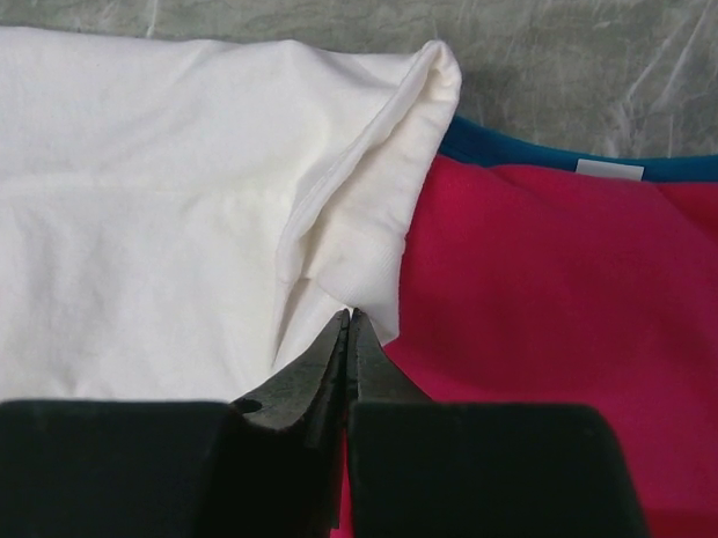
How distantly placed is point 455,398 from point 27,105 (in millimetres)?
237

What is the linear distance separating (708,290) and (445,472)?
15.7 cm

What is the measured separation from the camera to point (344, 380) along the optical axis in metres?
0.090

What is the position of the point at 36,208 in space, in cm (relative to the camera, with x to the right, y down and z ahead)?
(-16.6, -3.1, 23.4)

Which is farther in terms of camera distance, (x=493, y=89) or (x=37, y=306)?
(x=37, y=306)

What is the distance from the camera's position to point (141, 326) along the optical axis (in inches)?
9.80

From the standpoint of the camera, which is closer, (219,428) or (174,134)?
(219,428)

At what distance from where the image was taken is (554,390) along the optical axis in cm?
14.9

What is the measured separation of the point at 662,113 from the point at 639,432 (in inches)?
5.01

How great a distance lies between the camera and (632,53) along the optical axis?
0.585 ft

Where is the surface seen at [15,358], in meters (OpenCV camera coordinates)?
(-0.199, 0.052, 0.265)

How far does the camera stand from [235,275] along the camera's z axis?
230mm

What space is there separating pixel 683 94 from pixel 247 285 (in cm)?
21.0

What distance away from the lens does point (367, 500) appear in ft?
0.098

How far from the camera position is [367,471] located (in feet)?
0.101

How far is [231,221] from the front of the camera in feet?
0.720

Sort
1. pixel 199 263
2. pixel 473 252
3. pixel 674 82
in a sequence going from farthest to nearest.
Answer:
pixel 199 263
pixel 674 82
pixel 473 252

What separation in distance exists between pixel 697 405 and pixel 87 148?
10.76 inches

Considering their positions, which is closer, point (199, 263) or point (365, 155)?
point (365, 155)

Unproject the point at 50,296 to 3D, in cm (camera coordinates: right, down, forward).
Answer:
(-16.9, 1.5, 24.9)

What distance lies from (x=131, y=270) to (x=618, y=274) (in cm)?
22.3

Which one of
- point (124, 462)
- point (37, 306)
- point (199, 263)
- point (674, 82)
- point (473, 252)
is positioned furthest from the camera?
point (37, 306)

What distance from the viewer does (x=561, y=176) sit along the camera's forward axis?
0.482ft
